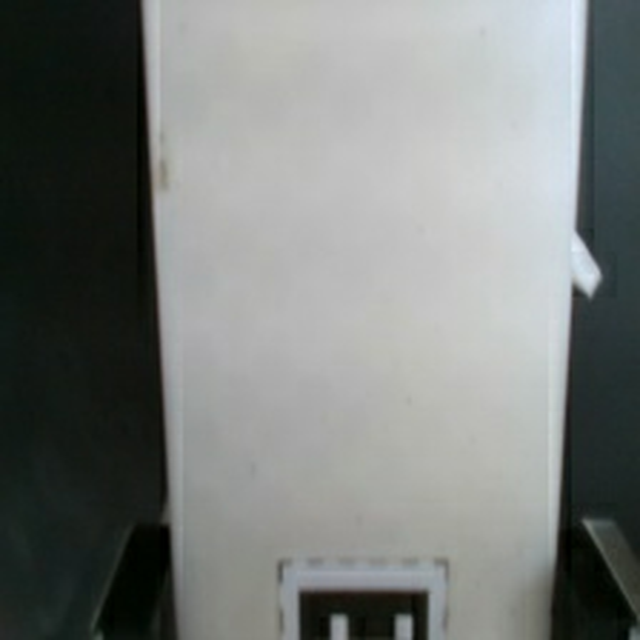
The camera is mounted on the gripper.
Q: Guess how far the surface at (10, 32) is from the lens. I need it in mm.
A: 213 millimetres
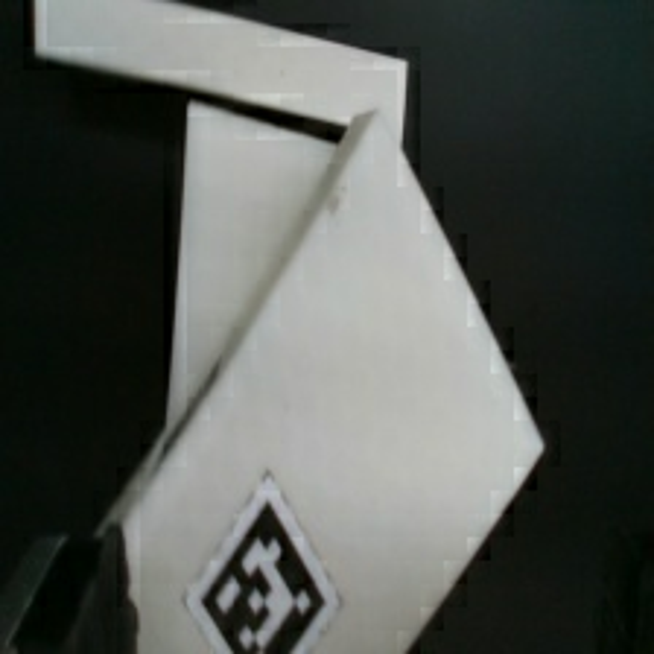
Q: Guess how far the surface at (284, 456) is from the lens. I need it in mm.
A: 107 millimetres
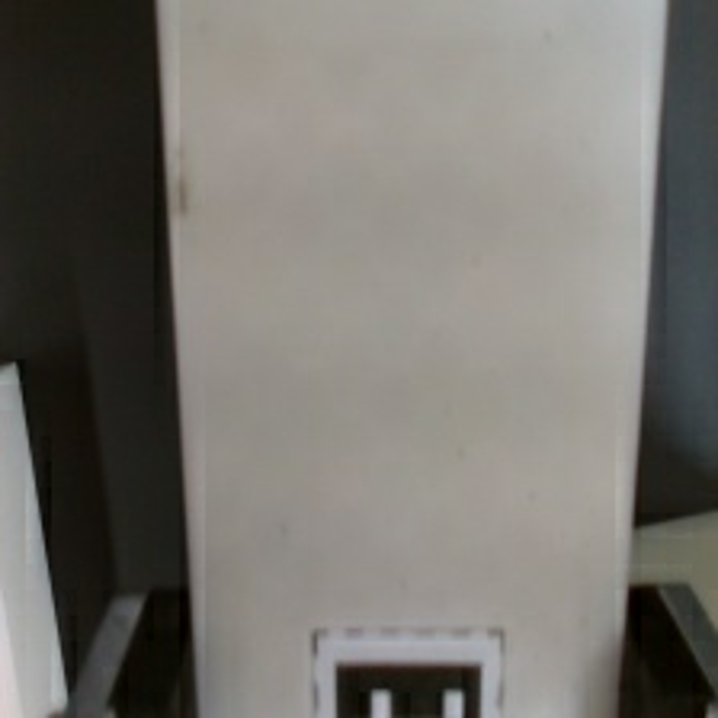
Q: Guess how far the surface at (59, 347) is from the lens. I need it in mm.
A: 240 millimetres
